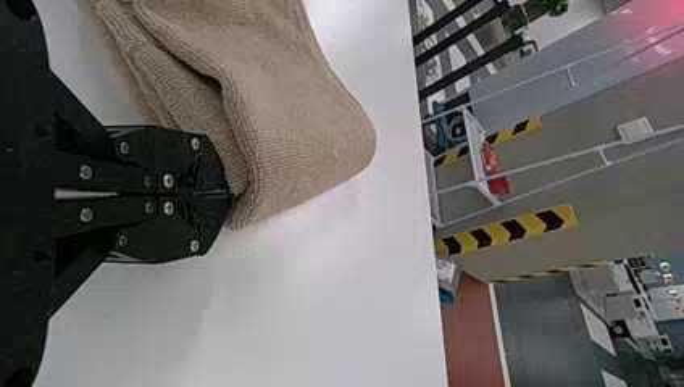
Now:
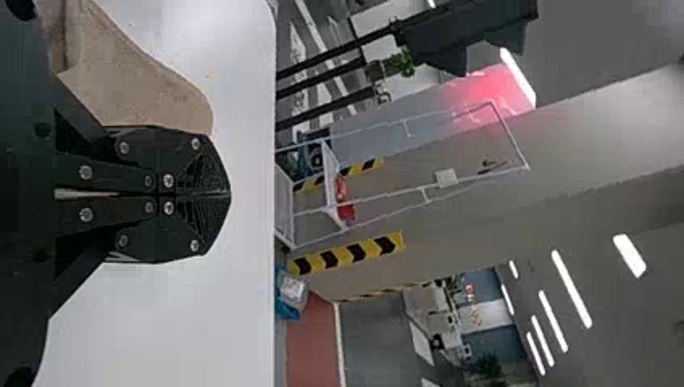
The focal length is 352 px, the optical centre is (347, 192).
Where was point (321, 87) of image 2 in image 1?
[454, 50]
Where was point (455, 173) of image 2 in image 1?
[650, 123]
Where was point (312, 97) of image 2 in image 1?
[444, 63]
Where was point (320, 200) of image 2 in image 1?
[466, 174]
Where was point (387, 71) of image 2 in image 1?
[531, 15]
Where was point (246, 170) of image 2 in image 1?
[392, 154]
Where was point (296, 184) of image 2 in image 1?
[436, 159]
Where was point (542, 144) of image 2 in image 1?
out of view
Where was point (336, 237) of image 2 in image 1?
[488, 213]
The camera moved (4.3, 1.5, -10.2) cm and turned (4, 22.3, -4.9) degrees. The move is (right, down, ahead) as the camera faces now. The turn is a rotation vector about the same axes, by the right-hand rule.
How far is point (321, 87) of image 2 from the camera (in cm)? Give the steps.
In image 1: (454, 50)
Lens distortion: small
Without the rotation = (454, 50) rotated by (-4, -22.3, 4.9) degrees = (323, 87)
Shift in x = 323 - 321 = 2 px, too small to triangulate
Depth ≈ 468.2 cm
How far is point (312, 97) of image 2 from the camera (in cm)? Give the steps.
In image 1: (444, 63)
Lens distortion: small
Without the rotation = (444, 63) rotated by (-4, -22.3, 4.9) degrees = (313, 97)
Shift in x = 313 - 312 = 1 px, too small to triangulate
Depth ≈ 409.5 cm
